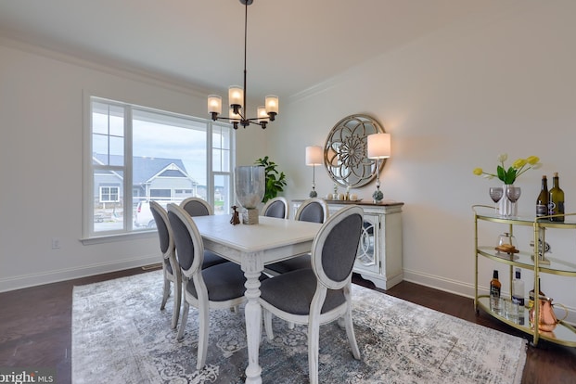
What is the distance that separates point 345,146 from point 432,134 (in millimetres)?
1098

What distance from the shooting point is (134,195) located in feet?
12.1

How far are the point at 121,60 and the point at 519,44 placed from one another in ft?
13.9

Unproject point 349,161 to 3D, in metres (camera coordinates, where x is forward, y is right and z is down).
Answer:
(3.51, 0.84, -0.41)

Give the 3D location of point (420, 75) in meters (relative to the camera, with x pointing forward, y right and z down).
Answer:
(2.84, 1.48, -1.30)

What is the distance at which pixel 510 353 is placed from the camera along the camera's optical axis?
164 centimetres

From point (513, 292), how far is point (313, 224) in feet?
5.57

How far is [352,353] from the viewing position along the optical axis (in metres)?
1.64

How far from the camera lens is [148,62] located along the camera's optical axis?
10.8ft

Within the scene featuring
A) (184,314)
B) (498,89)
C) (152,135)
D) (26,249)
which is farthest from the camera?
(152,135)

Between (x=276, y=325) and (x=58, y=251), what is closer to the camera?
(x=276, y=325)

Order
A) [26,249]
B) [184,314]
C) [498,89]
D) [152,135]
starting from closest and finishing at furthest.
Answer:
1. [184,314]
2. [498,89]
3. [26,249]
4. [152,135]

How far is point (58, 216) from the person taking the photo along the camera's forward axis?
304 centimetres

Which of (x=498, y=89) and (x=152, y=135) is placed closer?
(x=498, y=89)

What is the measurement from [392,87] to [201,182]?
318cm

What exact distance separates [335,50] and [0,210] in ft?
13.3

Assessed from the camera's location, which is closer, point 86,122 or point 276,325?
point 276,325

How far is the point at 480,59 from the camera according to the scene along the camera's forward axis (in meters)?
2.43

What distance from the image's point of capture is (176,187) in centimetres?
405

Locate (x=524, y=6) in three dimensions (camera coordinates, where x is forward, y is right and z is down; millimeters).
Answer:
(2184, 2037, -1600)

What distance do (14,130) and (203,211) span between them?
7.24ft

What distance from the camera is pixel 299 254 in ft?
5.25

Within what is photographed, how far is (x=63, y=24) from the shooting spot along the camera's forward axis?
2.53 metres
